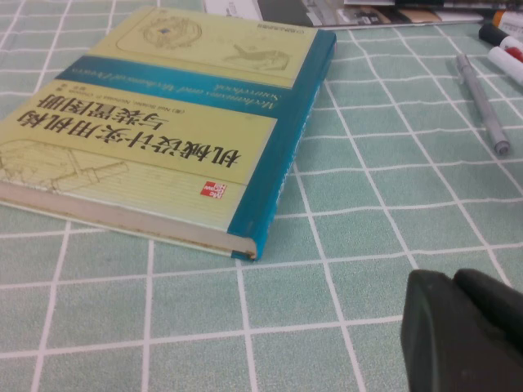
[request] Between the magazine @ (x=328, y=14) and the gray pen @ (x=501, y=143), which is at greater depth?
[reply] The magazine lies farther out.
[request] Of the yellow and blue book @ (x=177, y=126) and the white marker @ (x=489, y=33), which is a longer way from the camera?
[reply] The white marker is further.
